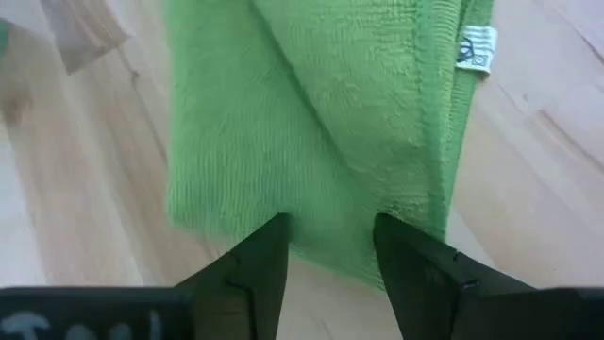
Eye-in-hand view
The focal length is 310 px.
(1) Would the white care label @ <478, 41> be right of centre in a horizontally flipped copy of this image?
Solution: no
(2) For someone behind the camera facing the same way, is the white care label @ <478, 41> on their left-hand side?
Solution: no
